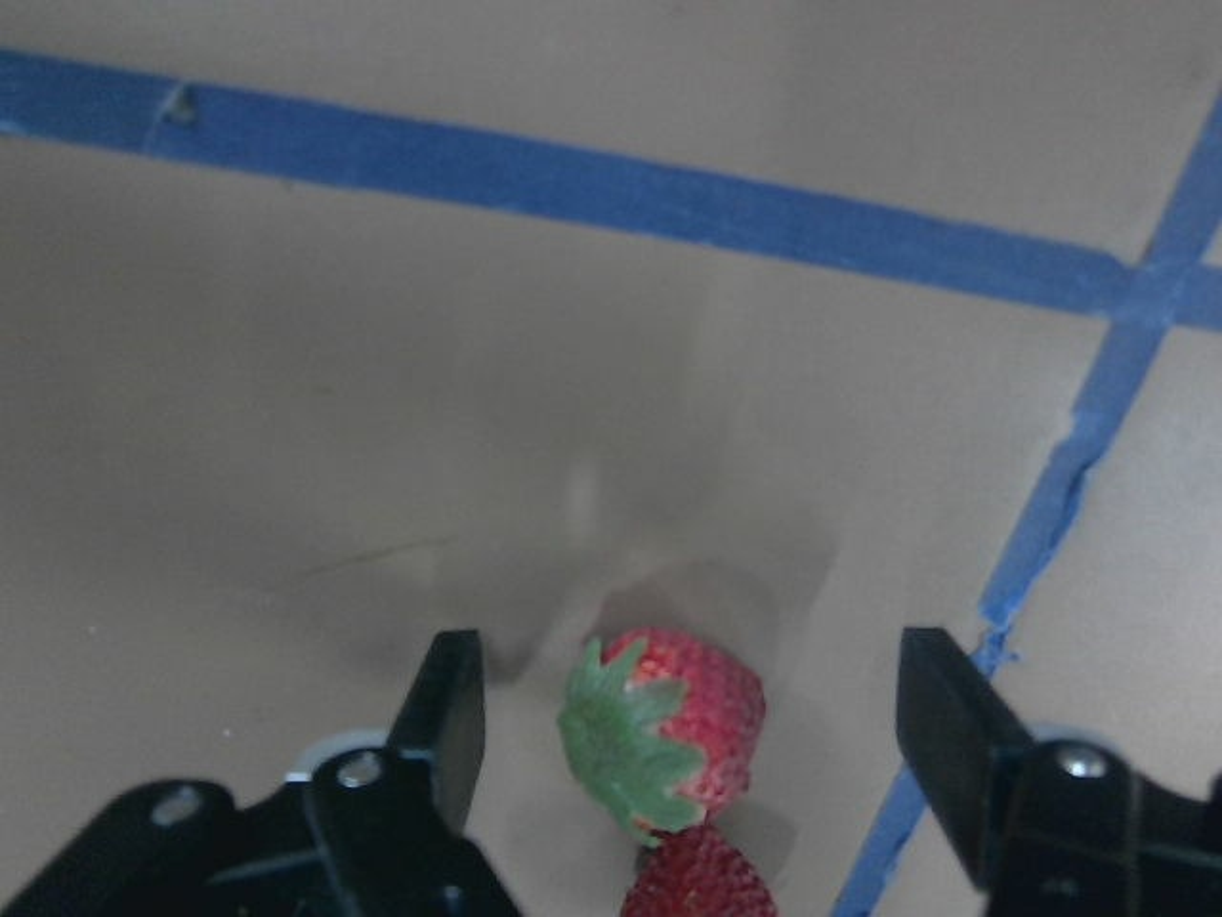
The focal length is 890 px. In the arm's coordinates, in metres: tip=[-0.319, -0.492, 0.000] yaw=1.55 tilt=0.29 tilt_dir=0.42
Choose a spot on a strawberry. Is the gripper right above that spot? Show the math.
Strawberry: pixel (663, 711)
Where the gripper would land: (690, 671)
Offset right in the image: about -0.008 m
Offset up in the image: about 0.013 m (as if seen from straight overhead; perspective puts the point's pixel below the landing spot)
Image right, in the arm's axes = (cos(yaw), sin(yaw)) = (cos(1.55), sin(1.55)) = (0.021, 1.000)
Image up, in the arm's axes = (-sin(yaw), cos(yaw)) = (-1.000, 0.021)
Move = offset right * image right + offset up * image up = -0.008 * (0.021, 1.000) + 0.013 * (-1.000, 0.021) = (-0.013, -0.008) m
Goal = tip + move = (-0.319, -0.492) + (-0.013, -0.008) = (-0.332, -0.500) m
Length of the move = sqrt((-0.013)^2 + (-0.008)^2) = 0.015 m
Lined up (within 0.02 m)? 0.015 < 0.02, so yes
